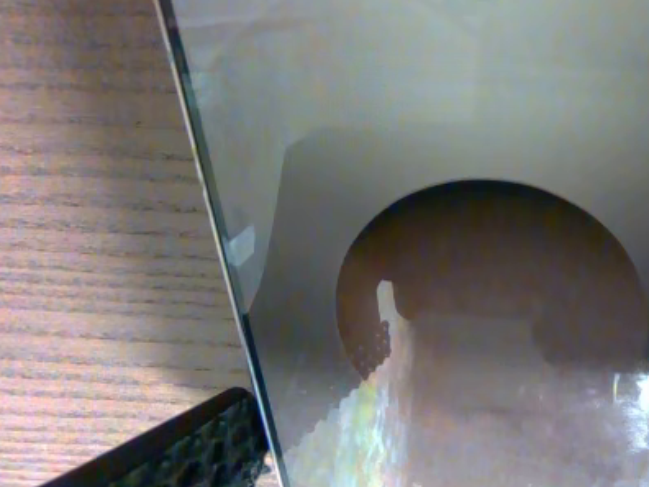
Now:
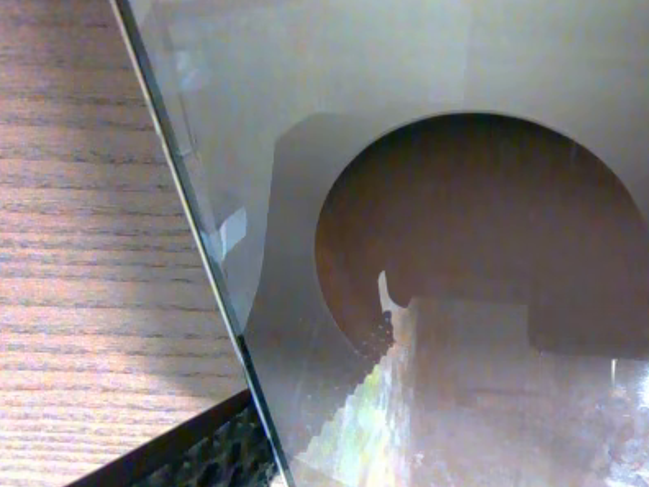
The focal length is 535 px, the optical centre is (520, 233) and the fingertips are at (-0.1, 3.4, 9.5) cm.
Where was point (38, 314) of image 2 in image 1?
[44, 320]
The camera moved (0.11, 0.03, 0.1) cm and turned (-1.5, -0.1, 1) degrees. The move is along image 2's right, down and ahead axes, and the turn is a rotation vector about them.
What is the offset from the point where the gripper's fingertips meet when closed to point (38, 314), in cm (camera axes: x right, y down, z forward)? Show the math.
Same point in image 1: (44, 320)
Lens distortion: small
With the camera's turn undone = (44, 320) rotated by (1.5, 0.1, -1) degrees = (49, 314)
Parallax in x = 49 - 38 = 11 px
Pixels from centre = 49 - 520 = -471 px
Depth = (focal length · move right - pixels from centre · move ahead) / parallax = (535 · 0.11 - (-471) · 0.1) / 11 = (58.85 - (-47.1)) / 11 = 105.95 / 11 = 9.6 cm
Right of the camera = (x - centre x) · depth / focal length = (38 - 520) · 9.6 / 535 = -8.6 cm
Down from the camera = (y - centre y) · depth / focal length = (314 - 233) · 9.6 / 535 = 1.5 cm
Offset = (right, down, depth) - fingertips = (-8.6, 1.5, 9.6) - (-0.1, 3.4, 9.5) = (-8.5, -1.9, 0.1) cm
Between the fingers? no
